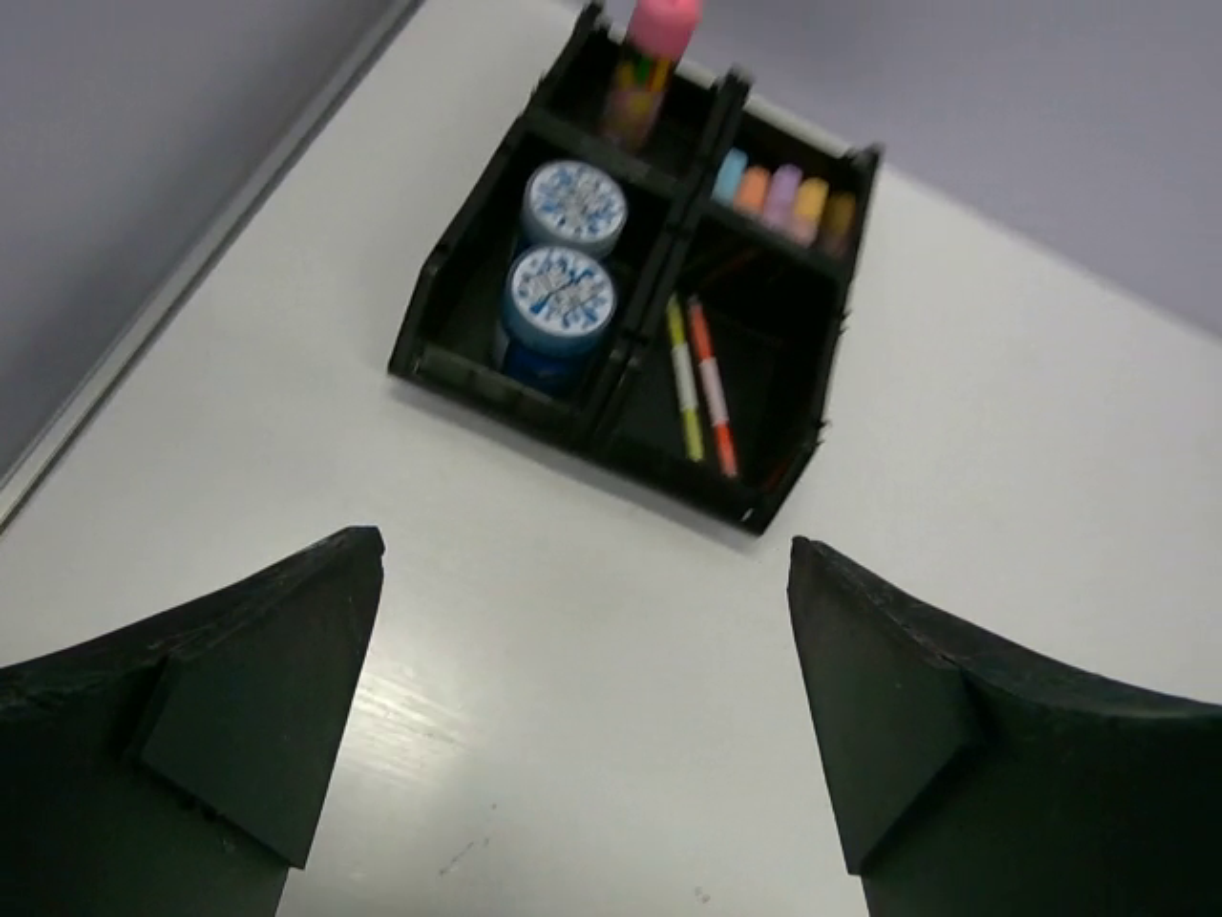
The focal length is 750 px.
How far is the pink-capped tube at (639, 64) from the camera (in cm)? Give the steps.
Physical span ≈ 3.6 cm
Edge pixels: (621, 56), (670, 78)
Span in pixels = √((670 − 621)² + (78 − 56)²) = 54 px
Depth = focal length × physical span ÷ span in pixels = 750 × 3.6 ÷ 54 = 50.0 cm
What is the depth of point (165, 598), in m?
0.367
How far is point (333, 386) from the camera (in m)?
0.437
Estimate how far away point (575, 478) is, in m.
0.461
